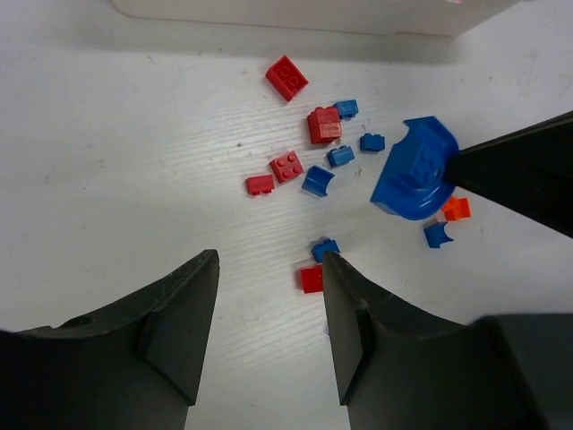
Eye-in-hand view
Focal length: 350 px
<question>If pixels are streamed from the bottom row upward, does the lone red brick at column 286, row 78 arrive after the orange brick at column 457, row 209?</question>
<answer>yes</answer>
<question>Does the orange brick at column 457, row 209 lie within pixel columns width / 2 to width?</question>
<answer>yes</answer>
<question>Which direction, right or left in the image, do you nudge the small blue brick at column 372, row 142 to move it farther from the lone red brick at column 286, row 78?</question>
<answer>right</answer>
<question>From the camera's viewpoint, would 'go left of the orange brick at column 457, row 209' be a good hint for finding the chunkier red brick at column 324, row 124?</question>
<answer>yes</answer>
<question>If someone named the wrong side of the lone red brick at column 286, row 78 for the small blue brick at column 372, row 142 from the camera's view, which side would a correction say: left or right?</question>
<answer>right</answer>
